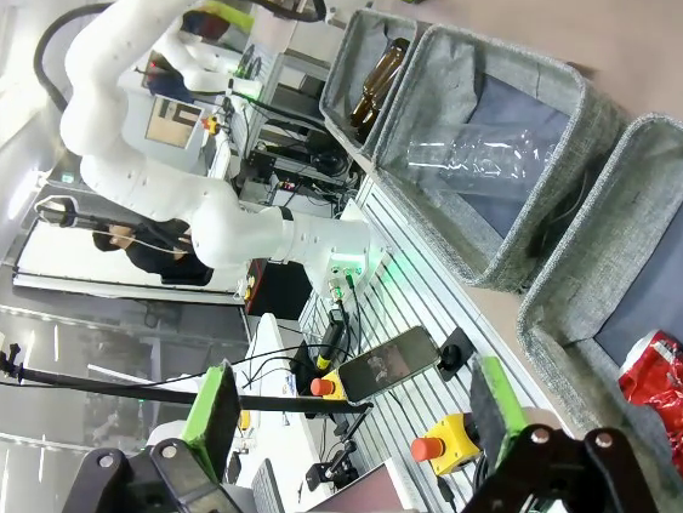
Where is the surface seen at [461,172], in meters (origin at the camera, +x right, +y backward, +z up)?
(0.160, -0.566, 0.111)

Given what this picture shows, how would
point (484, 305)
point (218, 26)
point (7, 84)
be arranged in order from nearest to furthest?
point (484, 305) < point (7, 84) < point (218, 26)

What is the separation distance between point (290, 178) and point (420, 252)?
5.617 ft

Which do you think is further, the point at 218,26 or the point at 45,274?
the point at 218,26

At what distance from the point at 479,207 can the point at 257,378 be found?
0.846 meters

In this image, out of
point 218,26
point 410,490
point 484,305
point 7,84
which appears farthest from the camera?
point 218,26

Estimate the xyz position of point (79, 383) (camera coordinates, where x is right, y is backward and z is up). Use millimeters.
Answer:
(-358, -511, -174)

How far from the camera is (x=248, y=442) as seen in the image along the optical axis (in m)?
1.273

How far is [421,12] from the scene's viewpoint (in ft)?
2.325

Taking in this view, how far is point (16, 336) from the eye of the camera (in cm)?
278.0

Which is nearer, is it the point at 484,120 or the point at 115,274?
the point at 484,120

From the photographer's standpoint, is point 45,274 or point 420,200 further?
point 45,274

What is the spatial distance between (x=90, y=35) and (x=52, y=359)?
3.131 metres

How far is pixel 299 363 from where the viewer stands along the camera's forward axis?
3.520ft

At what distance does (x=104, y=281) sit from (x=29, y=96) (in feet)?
5.933

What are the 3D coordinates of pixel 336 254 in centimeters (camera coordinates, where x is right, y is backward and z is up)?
(-1.1, -97.0, 0.5)

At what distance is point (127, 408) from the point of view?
2856 millimetres

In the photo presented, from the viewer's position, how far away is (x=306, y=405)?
679 mm

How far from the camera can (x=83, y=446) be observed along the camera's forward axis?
8.234 feet

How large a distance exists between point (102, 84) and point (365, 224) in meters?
0.647

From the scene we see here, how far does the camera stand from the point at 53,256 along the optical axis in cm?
312.5

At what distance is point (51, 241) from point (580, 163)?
3.903 m

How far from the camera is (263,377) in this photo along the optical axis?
1.145m
